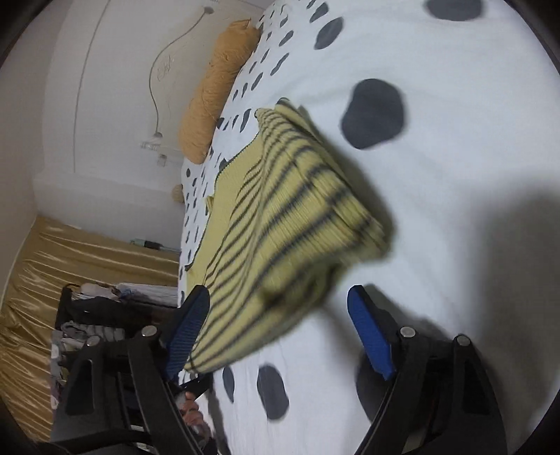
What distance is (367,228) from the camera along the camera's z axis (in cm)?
9.4

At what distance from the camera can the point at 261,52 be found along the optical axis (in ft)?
1.99

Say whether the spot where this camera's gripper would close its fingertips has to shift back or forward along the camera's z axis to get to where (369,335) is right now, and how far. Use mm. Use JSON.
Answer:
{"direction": "back", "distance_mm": 50}

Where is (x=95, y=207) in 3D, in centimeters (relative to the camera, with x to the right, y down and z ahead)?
(-190.4, -24.5, 166.2)

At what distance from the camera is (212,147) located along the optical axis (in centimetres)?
90.9

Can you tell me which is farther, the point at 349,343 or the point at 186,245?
the point at 186,245

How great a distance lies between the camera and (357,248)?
98 millimetres

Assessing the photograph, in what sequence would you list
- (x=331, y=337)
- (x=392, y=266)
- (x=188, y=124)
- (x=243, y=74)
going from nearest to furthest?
1. (x=392, y=266)
2. (x=331, y=337)
3. (x=243, y=74)
4. (x=188, y=124)

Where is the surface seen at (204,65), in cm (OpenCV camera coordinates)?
(-58.6, -133.1, 129.4)

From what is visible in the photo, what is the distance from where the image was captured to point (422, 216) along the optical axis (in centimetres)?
8.5

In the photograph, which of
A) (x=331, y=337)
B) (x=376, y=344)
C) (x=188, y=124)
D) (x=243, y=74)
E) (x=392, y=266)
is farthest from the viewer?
(x=188, y=124)

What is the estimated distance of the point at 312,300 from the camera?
13.8cm

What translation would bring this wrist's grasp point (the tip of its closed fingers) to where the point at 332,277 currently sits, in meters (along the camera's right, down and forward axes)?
(0.034, -0.007, 0.004)

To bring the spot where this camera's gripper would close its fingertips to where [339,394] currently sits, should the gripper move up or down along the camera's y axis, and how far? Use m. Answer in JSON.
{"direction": "down", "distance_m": 0.067}

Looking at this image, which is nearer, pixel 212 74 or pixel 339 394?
pixel 339 394

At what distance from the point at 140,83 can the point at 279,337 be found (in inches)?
80.45

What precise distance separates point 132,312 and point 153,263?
2.767 feet

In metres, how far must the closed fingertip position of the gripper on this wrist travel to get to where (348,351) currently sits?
0.06

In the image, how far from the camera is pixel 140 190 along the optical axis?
1.91 meters

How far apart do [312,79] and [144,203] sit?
2.21m

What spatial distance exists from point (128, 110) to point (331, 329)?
2.14 metres

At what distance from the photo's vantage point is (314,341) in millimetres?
136

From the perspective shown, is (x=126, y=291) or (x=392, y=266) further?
(x=126, y=291)

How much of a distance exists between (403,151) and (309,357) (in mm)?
147

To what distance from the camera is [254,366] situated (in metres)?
0.20

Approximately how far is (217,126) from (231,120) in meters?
0.33

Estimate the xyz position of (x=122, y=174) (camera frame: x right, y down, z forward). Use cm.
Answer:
(-159.1, -57.6, 175.5)
